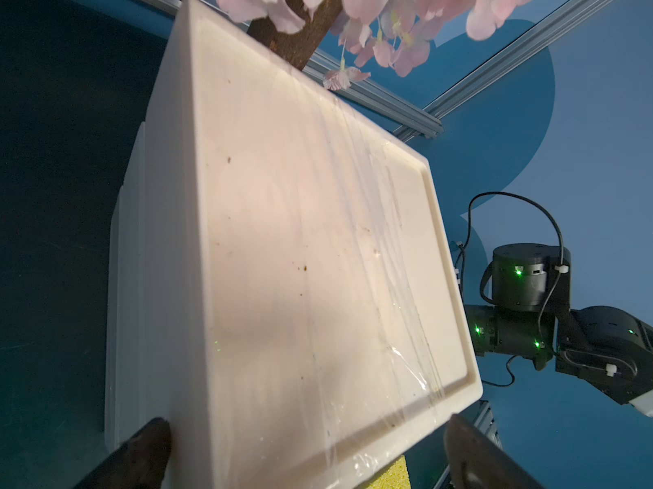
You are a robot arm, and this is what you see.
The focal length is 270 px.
1. When you look at this picture and think about how far things are from the camera, which would you say is nearer, the spot at (318, 148) or the spot at (354, 52)?
the spot at (318, 148)
2. between the spot at (495, 47) and the spot at (122, 58) which is further from camera
the spot at (495, 47)
3. I'd like to know the distance between the spot at (495, 47) and the spot at (72, 223).
0.778 meters
4. please estimate depth for the spot at (322, 333)
0.111 meters
5. what is distance of the spot at (183, 169) to the camera
0.096 meters
6. depth from camera for the spot at (72, 223)
0.232 meters
